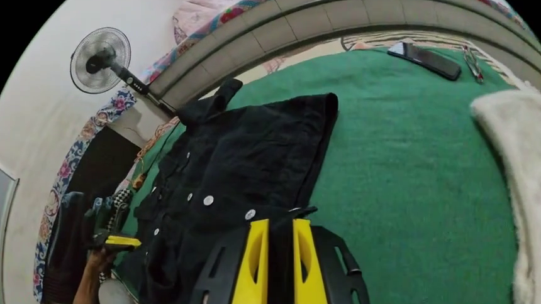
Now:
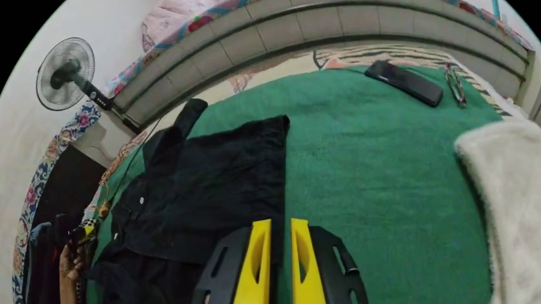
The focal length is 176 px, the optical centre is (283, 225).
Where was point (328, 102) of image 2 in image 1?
[353, 76]
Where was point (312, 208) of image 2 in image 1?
[337, 156]
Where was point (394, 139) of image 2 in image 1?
[414, 104]
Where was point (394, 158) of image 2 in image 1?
[414, 118]
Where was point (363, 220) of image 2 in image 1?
[385, 165]
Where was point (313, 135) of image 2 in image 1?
[340, 101]
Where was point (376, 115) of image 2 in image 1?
[398, 85]
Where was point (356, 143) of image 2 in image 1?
[379, 106]
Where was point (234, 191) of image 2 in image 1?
[266, 146]
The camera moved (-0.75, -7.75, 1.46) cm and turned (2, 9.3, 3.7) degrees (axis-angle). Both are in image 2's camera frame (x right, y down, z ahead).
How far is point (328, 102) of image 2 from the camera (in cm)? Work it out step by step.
Match in image 1: (353, 76)
Lens distortion: too large to triangulate
Depth by eye ~ 31.6 cm
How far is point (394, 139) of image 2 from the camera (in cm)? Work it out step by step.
Match in image 1: (414, 104)
Lens distortion: too large to triangulate
Depth by eye ~ 24.7 cm
